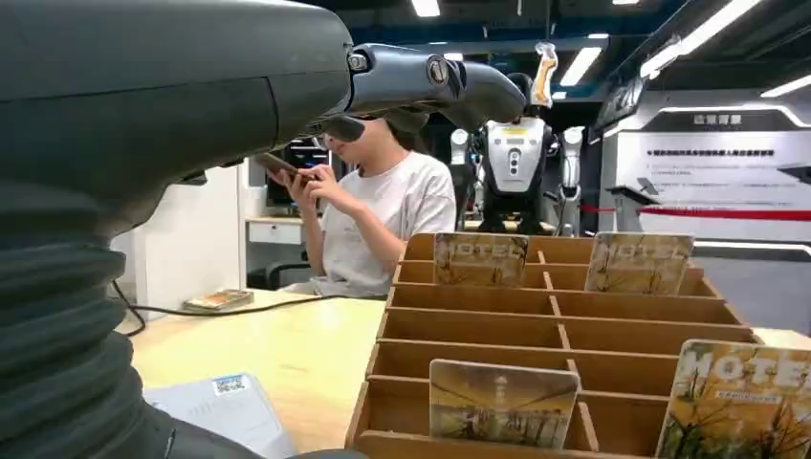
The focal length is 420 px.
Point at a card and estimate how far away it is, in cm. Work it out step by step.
Pixel: (637, 265)
Edge pixels: (590, 261), (687, 265)
Size in the image = sqrt((687 - 590)^2 + (265 - 261)^2) = 97 px
Real size ≈ 5.7 cm
Distance = focal length * real size / size in the image = 420 * 5.7 / 97 = 24.7 cm
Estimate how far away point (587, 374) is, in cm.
21.2
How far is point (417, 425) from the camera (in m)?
0.198
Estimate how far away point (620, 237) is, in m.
0.245
